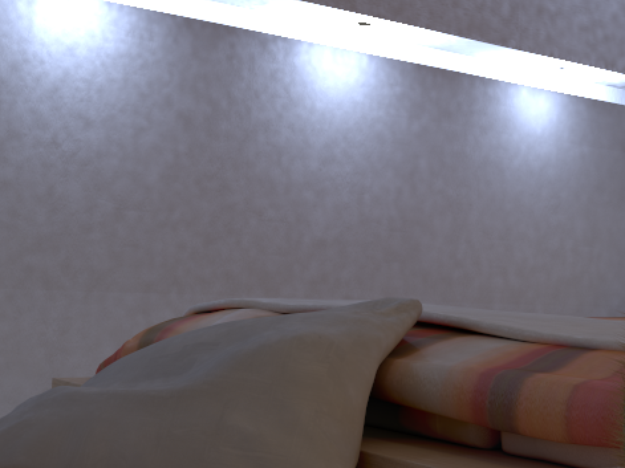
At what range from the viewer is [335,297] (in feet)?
12.8

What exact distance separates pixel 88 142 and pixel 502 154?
1651 millimetres

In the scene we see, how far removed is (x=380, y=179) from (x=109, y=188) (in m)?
1.00

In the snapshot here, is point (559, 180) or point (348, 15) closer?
point (348, 15)

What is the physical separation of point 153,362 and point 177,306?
205cm

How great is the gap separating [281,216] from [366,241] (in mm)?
356

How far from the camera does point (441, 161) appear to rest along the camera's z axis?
4.17 m

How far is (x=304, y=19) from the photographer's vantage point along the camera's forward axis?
379cm

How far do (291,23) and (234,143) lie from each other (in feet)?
1.48

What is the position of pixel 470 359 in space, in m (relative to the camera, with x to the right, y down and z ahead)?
(0.19, 0.15, 1.43)

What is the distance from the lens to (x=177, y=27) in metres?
3.54

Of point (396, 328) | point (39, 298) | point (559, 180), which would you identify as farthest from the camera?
point (559, 180)

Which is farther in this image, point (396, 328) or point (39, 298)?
point (39, 298)

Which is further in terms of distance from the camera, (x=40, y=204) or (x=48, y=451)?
(x=40, y=204)

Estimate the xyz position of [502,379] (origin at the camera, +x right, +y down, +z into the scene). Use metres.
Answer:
(0.22, 0.17, 1.34)

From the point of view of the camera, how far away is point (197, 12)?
358 centimetres

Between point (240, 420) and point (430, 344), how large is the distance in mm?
331

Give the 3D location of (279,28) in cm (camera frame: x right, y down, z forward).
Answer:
(-10, -65, 376)

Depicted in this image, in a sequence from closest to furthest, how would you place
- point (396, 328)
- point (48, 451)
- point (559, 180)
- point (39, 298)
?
1. point (48, 451)
2. point (396, 328)
3. point (39, 298)
4. point (559, 180)

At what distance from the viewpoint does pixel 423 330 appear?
1.65m

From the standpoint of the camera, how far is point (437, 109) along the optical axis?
4152mm

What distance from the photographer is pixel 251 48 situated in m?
3.70

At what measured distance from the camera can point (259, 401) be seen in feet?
4.39
